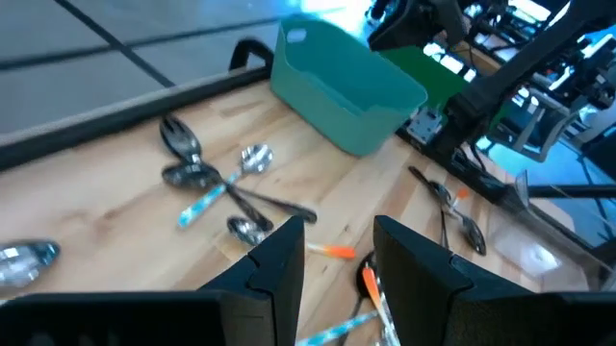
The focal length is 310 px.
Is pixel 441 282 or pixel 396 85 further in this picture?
pixel 396 85

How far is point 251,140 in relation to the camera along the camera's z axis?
0.483m

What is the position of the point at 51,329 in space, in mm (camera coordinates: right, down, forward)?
(-30, 18, 36)

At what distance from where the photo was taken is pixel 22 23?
65.52 inches

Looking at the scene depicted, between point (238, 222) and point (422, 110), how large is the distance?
22.06 inches

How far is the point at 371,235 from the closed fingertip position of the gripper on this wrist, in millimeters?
351

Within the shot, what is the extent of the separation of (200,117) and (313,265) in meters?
0.278

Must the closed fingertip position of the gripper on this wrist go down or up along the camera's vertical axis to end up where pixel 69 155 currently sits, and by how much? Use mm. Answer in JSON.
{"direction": "up", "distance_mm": 43}

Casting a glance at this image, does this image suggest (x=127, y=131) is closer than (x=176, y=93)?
Yes

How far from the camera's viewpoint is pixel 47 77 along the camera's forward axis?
58.31 inches

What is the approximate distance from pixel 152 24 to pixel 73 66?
0.781 meters

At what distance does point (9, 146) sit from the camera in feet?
1.021

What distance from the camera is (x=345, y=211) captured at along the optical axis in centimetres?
45.9

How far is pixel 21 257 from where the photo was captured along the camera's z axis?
26.0 cm

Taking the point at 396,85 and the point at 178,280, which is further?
the point at 396,85

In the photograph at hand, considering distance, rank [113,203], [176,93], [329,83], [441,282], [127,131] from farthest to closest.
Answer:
[329,83] → [176,93] → [127,131] → [113,203] → [441,282]

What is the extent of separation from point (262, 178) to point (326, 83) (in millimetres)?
344

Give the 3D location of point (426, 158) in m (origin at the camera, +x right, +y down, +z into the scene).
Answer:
(0.247, -0.039, 0.664)

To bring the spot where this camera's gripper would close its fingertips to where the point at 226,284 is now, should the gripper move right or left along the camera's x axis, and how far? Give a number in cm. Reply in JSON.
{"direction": "left", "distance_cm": 2.7}

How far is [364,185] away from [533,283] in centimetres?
32.9

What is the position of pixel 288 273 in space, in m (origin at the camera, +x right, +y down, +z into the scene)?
(-0.005, 0.022, 0.069)

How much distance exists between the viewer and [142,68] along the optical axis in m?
1.804

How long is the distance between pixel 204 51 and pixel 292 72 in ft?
6.428

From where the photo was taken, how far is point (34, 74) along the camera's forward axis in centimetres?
146.3

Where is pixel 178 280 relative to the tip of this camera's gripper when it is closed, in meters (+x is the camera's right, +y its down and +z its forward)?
(-0.140, 0.083, 0.194)

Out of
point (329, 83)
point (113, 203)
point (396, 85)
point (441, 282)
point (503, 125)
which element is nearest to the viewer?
point (441, 282)

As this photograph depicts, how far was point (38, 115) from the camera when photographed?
1321 millimetres
